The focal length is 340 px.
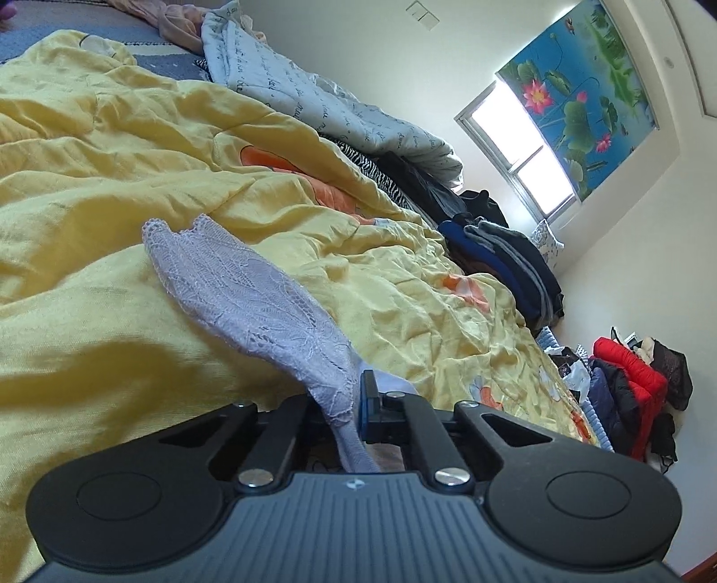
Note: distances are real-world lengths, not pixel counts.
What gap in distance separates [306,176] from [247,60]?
1.400 ft

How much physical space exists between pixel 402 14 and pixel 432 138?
1138 mm

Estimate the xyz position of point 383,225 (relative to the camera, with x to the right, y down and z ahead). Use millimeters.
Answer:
(36, -89, 402)

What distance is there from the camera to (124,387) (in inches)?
3.24

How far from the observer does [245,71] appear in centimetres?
48.6

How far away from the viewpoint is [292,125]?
0.320 metres

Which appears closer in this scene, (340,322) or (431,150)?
(340,322)

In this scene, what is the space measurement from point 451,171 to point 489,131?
117.5 cm

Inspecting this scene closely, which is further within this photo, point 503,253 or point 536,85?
point 536,85

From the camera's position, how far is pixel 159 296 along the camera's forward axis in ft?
0.343

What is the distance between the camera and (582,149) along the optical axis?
1.861m

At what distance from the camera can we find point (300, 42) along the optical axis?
4.583ft

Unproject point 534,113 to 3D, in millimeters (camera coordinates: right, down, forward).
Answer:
(1173, -1202, 1707)

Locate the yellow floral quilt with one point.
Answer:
(112, 180)

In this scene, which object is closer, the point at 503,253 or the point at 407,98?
the point at 503,253

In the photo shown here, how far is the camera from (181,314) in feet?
0.352

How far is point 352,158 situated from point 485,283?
39.6 cm

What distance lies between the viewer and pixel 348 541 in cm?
4.3
